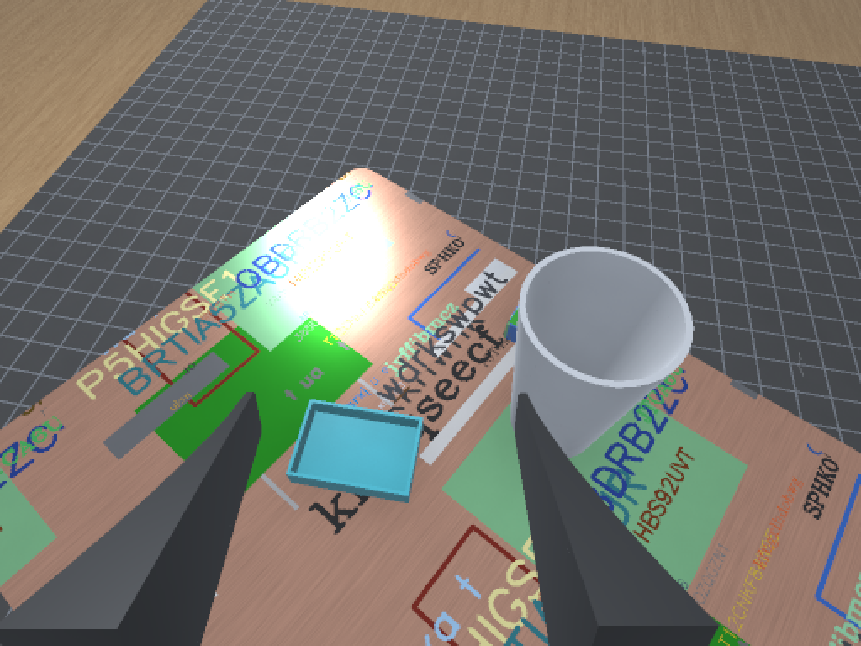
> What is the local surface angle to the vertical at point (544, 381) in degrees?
6
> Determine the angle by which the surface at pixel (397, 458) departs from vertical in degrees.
90
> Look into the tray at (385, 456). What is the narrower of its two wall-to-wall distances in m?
0.04
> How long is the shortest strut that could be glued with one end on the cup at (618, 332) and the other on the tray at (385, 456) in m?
0.05
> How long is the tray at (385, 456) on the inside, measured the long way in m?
0.06
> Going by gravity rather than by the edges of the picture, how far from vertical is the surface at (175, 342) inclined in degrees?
90
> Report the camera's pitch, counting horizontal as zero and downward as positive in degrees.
56
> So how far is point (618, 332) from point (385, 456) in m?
0.15
